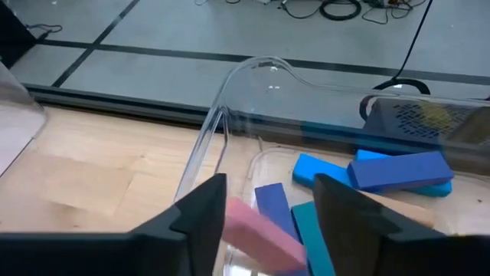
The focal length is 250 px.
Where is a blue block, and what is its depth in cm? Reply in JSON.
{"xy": [410, 171], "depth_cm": 20.1}
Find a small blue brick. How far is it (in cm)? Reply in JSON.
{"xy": [439, 190], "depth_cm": 20.5}
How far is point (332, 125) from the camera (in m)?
0.252
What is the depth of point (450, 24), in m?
1.663
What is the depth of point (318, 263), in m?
0.182
